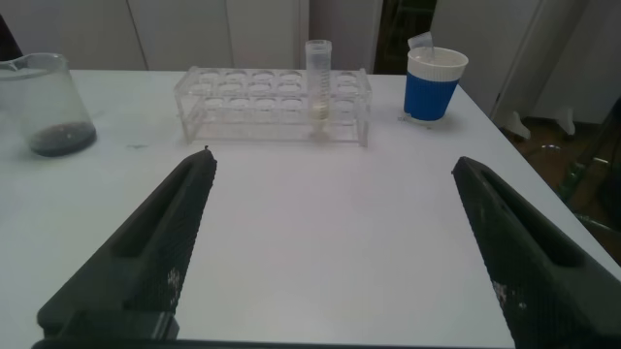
Ignore everything else; how wide is the cup located at (434, 69)? Roughly is fine.
6 cm.
Please estimate the real-world length of the cup located at (434, 69), taking its longest visible dimension. Roughly is fine.
10 cm.
